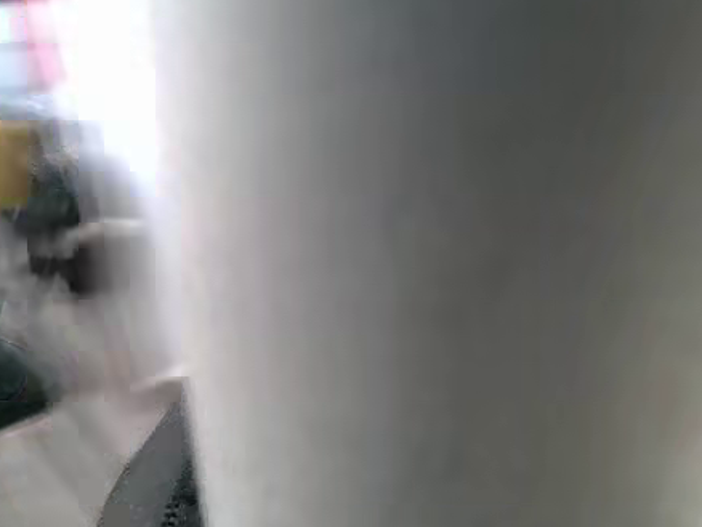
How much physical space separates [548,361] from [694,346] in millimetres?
13

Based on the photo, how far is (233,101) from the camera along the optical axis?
1.88 inches

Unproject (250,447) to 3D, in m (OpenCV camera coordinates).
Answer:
(-0.009, 0.017, 0.060)

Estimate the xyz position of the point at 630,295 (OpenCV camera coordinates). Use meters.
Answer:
(0.022, 0.003, 0.052)

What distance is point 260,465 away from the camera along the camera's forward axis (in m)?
0.06

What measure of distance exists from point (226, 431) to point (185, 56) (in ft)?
0.11

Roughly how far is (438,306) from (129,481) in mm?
41

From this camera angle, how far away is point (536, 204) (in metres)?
0.05

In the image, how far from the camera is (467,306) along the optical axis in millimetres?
51

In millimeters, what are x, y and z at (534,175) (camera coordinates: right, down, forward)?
(13, -6, 48)

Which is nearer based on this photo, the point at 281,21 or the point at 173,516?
the point at 281,21

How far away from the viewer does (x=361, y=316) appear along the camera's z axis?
51mm

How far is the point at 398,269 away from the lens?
50 mm

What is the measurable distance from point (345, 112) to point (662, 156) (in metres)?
0.02

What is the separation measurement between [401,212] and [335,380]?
1.6 centimetres

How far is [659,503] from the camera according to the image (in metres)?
0.06

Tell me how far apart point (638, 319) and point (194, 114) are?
3.9 centimetres

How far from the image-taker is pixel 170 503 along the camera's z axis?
68 mm

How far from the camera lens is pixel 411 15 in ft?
0.14
